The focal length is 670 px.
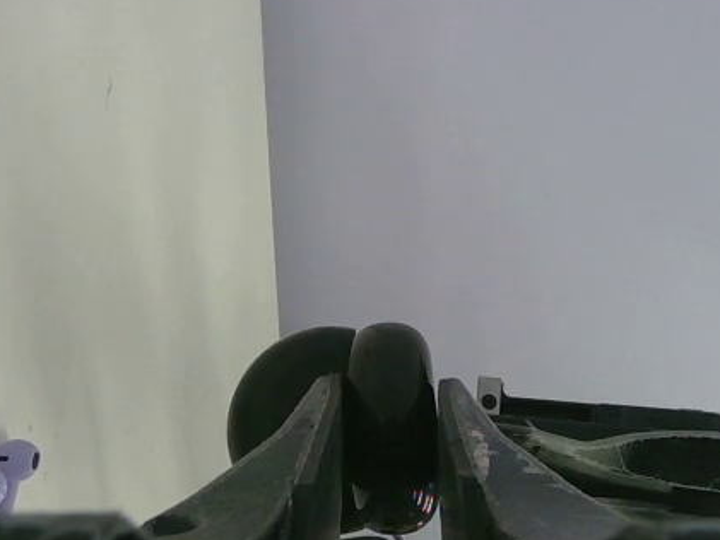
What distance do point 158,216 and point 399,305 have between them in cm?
43.5

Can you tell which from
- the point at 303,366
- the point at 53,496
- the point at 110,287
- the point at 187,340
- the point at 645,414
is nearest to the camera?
the point at 303,366

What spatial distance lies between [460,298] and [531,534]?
73.8cm

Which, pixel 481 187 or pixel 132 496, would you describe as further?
pixel 481 187

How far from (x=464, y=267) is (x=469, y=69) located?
0.22 m

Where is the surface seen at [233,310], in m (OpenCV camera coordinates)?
(-0.107, 0.035, 0.577)

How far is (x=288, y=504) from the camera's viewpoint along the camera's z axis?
0.08 metres

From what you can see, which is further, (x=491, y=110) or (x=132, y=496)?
(x=491, y=110)

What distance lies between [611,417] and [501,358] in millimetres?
572

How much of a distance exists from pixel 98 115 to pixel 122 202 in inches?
1.89

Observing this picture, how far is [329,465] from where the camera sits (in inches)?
4.21

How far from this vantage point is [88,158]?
326mm

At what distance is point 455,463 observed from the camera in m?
0.10

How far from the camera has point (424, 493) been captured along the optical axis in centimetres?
13.8

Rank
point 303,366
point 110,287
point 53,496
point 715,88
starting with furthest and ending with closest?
1. point 715,88
2. point 110,287
3. point 53,496
4. point 303,366

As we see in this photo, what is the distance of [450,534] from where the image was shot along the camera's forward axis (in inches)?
4.54

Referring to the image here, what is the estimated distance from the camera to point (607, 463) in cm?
19.9

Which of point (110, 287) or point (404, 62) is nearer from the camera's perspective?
point (110, 287)

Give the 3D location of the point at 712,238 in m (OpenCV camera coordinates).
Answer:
(0.408, -0.037, 0.749)

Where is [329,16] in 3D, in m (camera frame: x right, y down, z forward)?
(-0.033, -0.277, 0.744)

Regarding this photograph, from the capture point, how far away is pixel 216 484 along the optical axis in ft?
0.29

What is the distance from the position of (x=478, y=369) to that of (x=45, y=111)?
621mm

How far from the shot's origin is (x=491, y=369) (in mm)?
810
